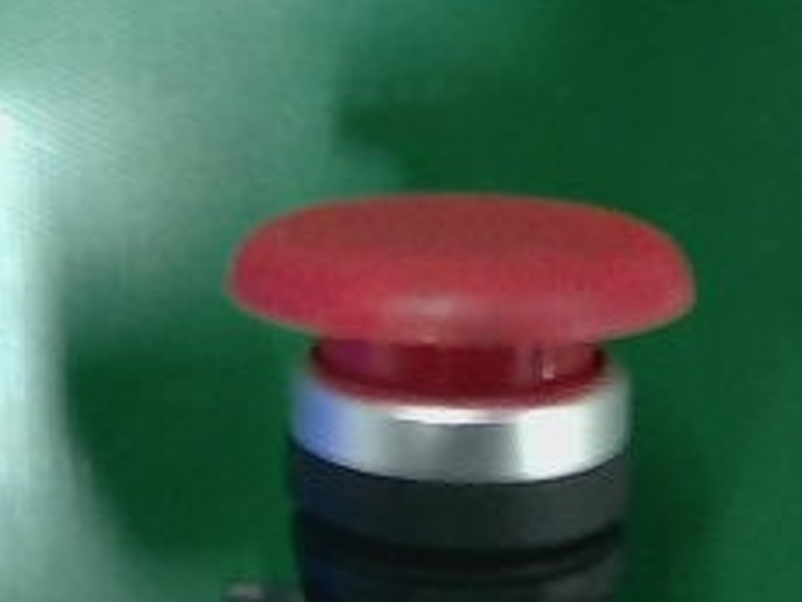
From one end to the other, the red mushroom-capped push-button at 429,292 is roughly 0.041m.
